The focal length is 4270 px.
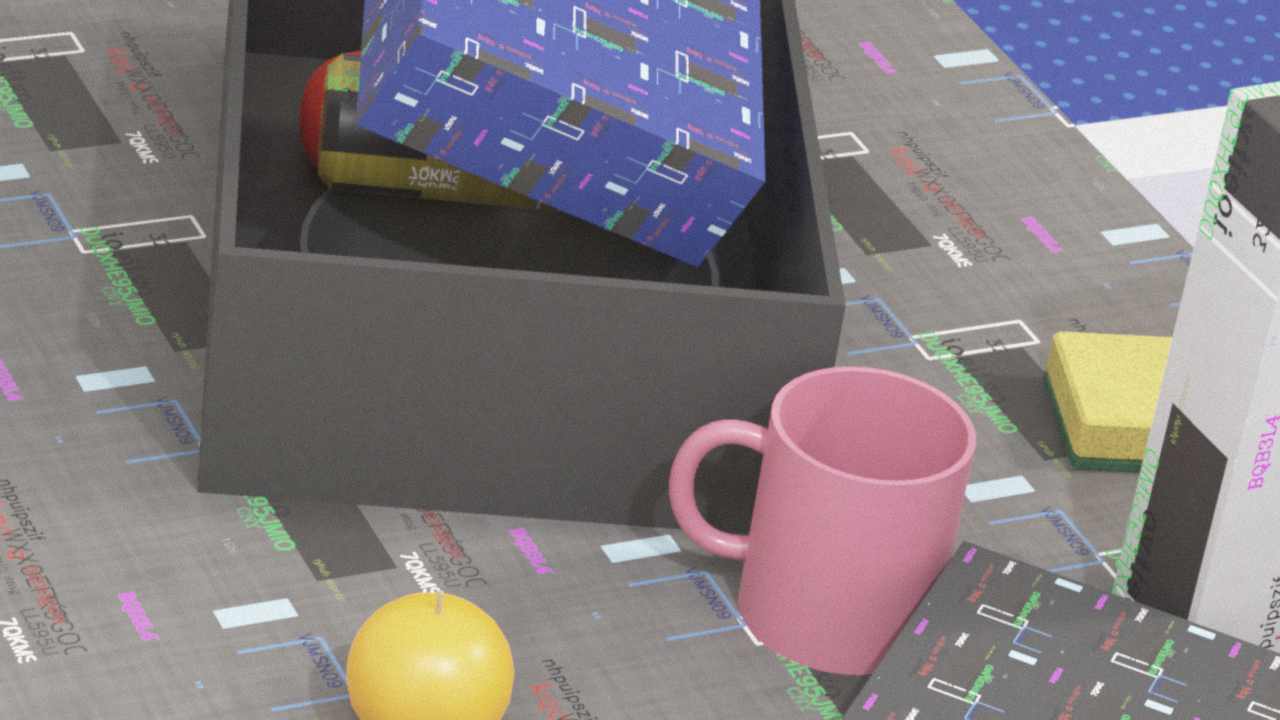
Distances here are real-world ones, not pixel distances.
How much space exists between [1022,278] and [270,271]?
44.4cm

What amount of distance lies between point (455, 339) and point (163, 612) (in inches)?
6.51

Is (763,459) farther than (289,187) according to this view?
No

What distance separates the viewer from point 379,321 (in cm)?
176.4

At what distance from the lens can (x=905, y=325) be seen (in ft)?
6.533

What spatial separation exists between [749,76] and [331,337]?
232mm

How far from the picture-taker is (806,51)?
2200 millimetres

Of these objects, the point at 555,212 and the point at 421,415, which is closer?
the point at 421,415

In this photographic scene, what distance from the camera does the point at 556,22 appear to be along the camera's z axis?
1.818m

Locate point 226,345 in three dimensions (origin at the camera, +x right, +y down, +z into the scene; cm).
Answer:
(-17.1, -0.6, 176.7)

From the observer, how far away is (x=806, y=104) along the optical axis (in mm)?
1909

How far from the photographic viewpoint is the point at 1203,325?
1689 millimetres

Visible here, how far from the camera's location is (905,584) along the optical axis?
1.741 metres

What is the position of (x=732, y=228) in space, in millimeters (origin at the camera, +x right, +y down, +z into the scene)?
(44, -63, 2038)

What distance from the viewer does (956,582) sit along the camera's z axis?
172.4 centimetres

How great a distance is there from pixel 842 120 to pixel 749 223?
132 mm

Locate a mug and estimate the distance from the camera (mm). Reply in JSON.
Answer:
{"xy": [835, 526], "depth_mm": 1722}

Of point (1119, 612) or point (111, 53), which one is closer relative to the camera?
point (1119, 612)
